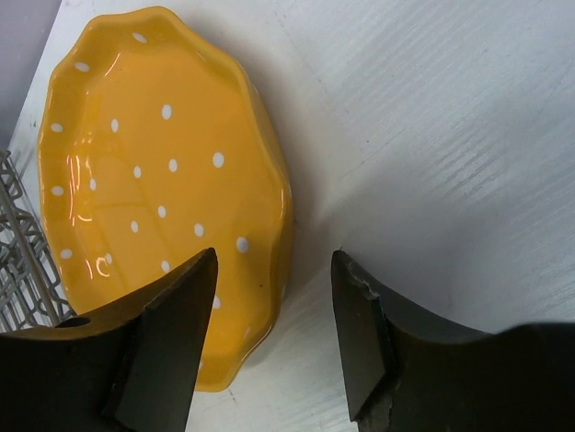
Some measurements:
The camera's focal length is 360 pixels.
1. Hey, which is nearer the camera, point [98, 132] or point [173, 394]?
Point [173, 394]
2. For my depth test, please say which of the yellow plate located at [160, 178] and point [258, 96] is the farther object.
The yellow plate located at [160, 178]
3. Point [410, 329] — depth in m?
0.070 m
